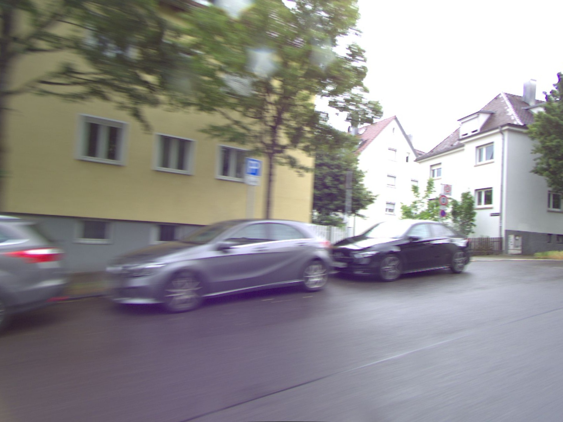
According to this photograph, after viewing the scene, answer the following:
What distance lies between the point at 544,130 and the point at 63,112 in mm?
20989

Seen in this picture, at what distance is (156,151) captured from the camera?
1086 centimetres

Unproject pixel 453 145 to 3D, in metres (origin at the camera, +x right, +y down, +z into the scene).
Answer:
(13.11, -4.80, 26.20)

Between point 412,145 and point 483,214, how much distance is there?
60.9ft

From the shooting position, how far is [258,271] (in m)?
6.20

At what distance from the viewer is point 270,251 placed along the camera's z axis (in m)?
6.32

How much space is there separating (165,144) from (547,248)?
771 inches

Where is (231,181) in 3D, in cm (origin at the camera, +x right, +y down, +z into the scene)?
(-170, -95, 1194)

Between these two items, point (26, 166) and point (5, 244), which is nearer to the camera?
point (5, 244)

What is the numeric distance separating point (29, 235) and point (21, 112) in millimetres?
6264

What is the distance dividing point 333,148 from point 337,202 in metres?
4.67

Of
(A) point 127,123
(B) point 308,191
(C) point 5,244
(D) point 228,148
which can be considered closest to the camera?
(C) point 5,244

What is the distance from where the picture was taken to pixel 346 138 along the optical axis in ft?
34.4

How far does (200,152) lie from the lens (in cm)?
1141

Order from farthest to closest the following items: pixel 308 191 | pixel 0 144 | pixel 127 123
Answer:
pixel 308 191 → pixel 127 123 → pixel 0 144

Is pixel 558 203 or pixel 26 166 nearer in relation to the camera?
pixel 26 166

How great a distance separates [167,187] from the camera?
10878 mm

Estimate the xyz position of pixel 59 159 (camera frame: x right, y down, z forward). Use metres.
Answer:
(-6.01, -1.34, 9.53)

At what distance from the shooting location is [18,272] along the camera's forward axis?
4.41 metres

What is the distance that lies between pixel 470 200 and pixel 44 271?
22.7 metres

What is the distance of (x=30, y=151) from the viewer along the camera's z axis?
30.2ft

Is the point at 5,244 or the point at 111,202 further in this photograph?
the point at 111,202

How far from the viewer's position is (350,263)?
810cm
